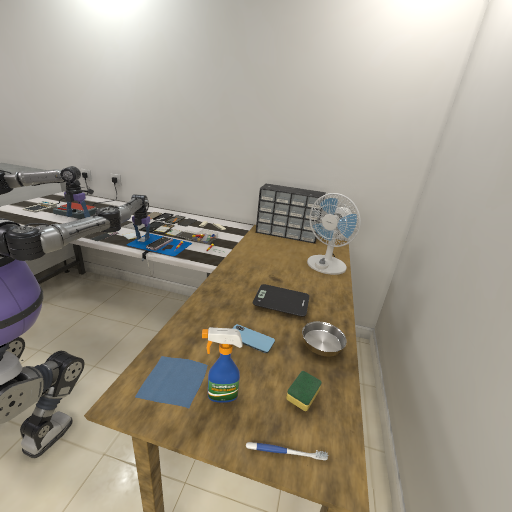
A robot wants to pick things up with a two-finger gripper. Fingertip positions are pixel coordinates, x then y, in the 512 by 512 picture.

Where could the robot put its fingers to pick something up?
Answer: [[290, 383], [317, 401]]

